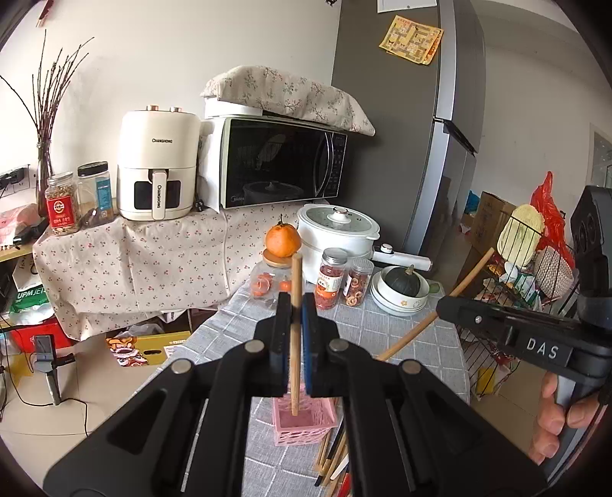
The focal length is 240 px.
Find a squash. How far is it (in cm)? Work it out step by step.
Position in the image: (283, 240)
Edges: (272, 253), (294, 227)
Size in pixels = √((294 - 272)² + (253 - 227)²) = 34 px
Actual size ≈ 7.4 cm
Distance = focal length × actual size / size in pixels = 240 × 7.4 / 34 = 52.2 cm
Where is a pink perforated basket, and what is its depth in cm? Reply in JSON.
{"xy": [315, 418], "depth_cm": 28.6}
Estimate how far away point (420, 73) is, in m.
0.618
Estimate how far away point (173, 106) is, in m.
0.640
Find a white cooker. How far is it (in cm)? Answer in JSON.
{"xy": [324, 226], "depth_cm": 57.6}
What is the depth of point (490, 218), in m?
0.880
